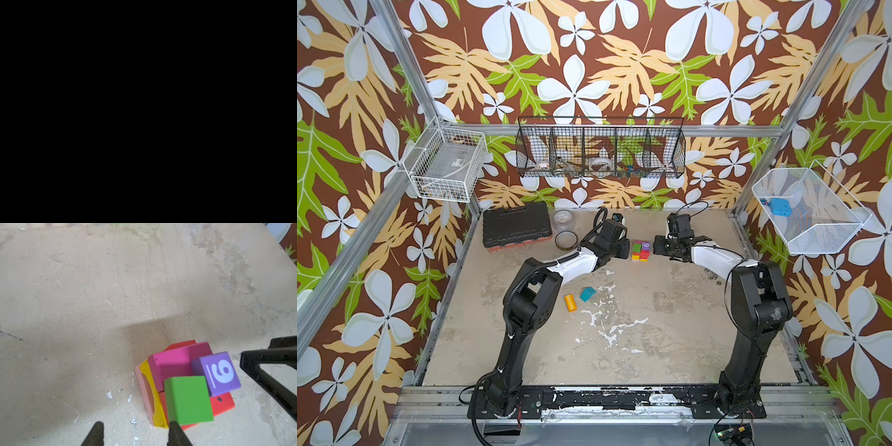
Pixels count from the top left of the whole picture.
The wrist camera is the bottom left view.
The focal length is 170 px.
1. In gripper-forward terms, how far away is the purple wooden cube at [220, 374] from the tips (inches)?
The gripper's remaining advance to be level with the purple wooden cube at [220, 374] is 1.8 inches.
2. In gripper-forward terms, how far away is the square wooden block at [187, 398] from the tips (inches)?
The gripper's remaining advance to be level with the square wooden block at [187, 398] is 1.1 inches.
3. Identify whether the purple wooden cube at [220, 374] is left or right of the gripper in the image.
To grasp the purple wooden cube at [220, 374], the jaws have to slide right.
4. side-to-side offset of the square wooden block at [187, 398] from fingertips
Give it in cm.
To be in line with the square wooden block at [187, 398], the fingertips should slide 3.8 centimeters to the right.
